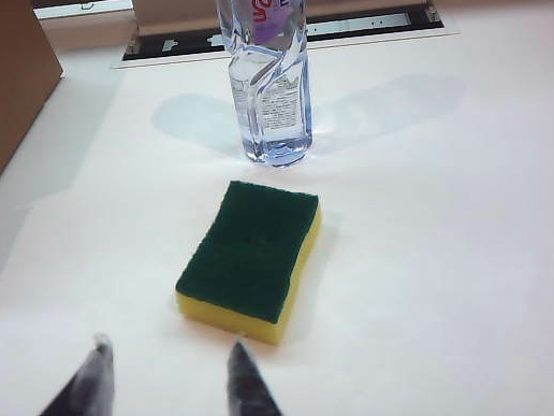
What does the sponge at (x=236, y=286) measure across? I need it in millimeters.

68 mm

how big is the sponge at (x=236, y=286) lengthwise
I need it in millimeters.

104 mm

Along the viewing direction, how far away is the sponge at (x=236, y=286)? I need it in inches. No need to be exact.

12 in

